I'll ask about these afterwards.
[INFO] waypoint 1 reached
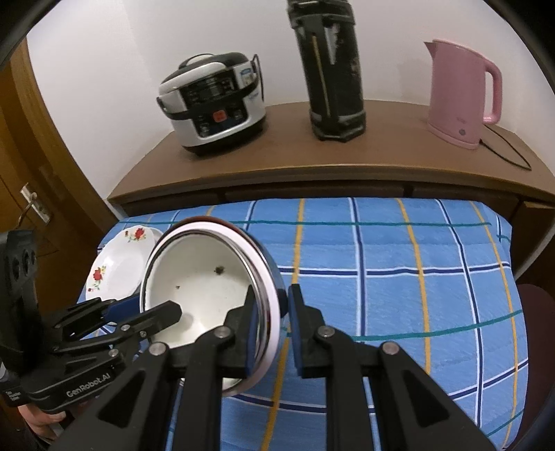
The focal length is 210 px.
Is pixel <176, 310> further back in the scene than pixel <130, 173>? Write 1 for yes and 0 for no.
0
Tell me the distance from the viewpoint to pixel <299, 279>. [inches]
9.8
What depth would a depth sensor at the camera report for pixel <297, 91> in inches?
21.5
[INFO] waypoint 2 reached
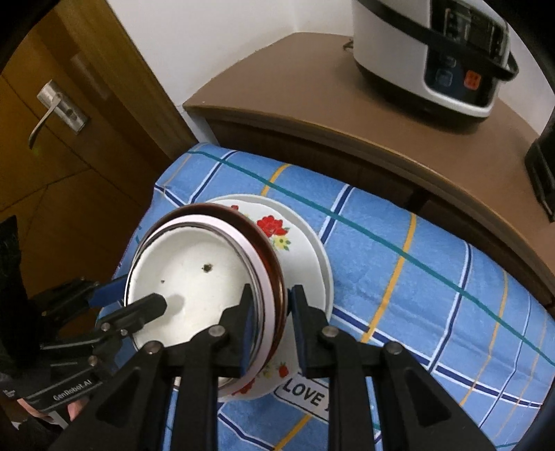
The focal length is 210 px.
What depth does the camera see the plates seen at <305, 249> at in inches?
6.4
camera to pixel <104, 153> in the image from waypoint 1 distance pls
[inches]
16.9
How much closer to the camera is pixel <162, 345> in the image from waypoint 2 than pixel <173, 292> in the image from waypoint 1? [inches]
3.6
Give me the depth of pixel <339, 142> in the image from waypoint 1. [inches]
13.8
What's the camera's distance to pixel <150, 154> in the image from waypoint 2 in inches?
15.0
